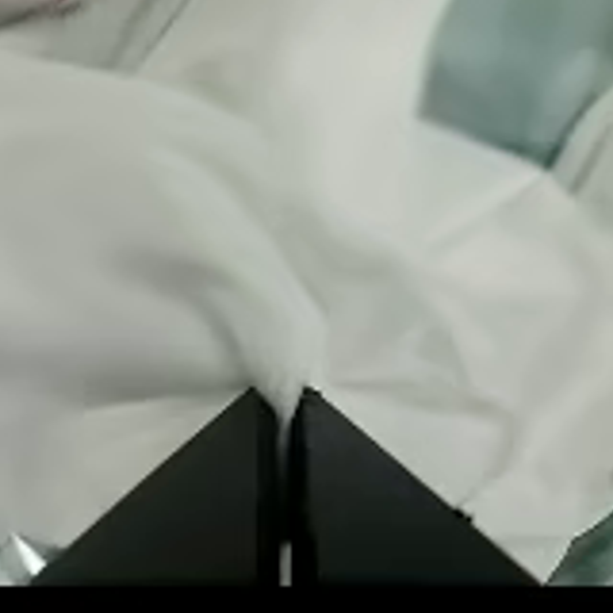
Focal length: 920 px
depth to point <538, 9>	37 cm
depth to point <526, 136>	39 cm
depth to point <565, 1>	38 cm
depth to point <469, 55>	35 cm
depth to point <549, 40>	39 cm
depth to point <607, 40>	42 cm
point <565, 1> to point <469, 55> straight line	6 cm
